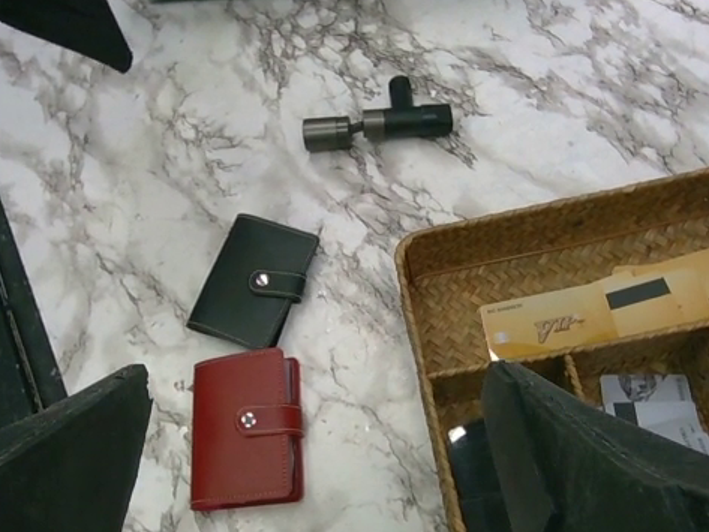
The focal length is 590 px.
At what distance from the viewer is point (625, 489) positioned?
3.11 inches

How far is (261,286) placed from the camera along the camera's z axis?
446mm

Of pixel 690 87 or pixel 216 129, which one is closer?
pixel 690 87

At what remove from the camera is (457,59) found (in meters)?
0.557

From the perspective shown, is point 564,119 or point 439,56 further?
point 439,56

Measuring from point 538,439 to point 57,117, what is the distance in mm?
642

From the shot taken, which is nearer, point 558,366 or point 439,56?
point 558,366

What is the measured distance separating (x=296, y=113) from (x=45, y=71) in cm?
31.7

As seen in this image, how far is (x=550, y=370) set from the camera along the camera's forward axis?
0.360m

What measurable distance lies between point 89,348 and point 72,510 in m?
0.408

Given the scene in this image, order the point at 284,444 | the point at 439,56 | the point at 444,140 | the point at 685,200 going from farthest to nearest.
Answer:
the point at 439,56 → the point at 444,140 → the point at 685,200 → the point at 284,444

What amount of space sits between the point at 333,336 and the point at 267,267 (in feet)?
0.246

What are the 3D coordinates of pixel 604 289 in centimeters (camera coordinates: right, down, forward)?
(17.5, 1.7, 41.2)

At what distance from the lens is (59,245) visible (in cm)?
53.4

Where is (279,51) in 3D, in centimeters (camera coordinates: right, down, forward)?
(-7.6, -21.6, 60.4)

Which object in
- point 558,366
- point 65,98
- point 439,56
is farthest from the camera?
point 65,98

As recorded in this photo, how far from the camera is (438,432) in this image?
33.3 centimetres

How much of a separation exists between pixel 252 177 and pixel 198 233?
0.229ft

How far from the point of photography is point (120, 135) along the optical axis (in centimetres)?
58.8

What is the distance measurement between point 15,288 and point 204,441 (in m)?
0.261

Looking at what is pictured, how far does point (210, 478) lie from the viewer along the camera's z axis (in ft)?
1.256

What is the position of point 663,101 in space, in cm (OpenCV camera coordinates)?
(25.4, -13.6, 49.5)

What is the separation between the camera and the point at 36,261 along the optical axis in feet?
1.736
